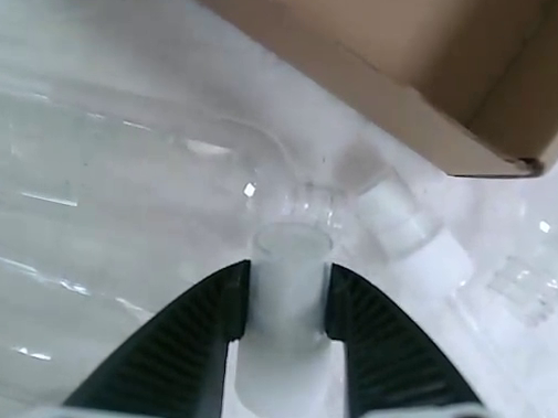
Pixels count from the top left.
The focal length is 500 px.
Prompt: How much more distant from the viewpoint is the spot at (307, 88) than the spot at (322, 351) (centimeters)? Answer in JSON.
Response: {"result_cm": 2.7}

Prompt: How much more distant from the viewpoint is the spot at (444, 311) than the spot at (553, 126) (centimeters)? Answer in JSON.
Response: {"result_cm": 5.3}

Prompt: From the camera, how far is the spot at (346, 231) (centimeters)? Answer in JSON.
Response: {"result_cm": 16.6}

Prompt: In this picture, how far from the camera is the spot at (266, 135) (centimeters)? Answer in JSON.
Response: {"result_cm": 16.1}

Prompt: Need depth of the spot at (452, 227) from the camera. Measure in centimeters. Answer in JSON.
Response: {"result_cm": 16.9}

Prompt: Distance, the spot at (346, 231) to the spot at (322, 351) (centimeters)? Answer in JSON.
Response: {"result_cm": 4.6}

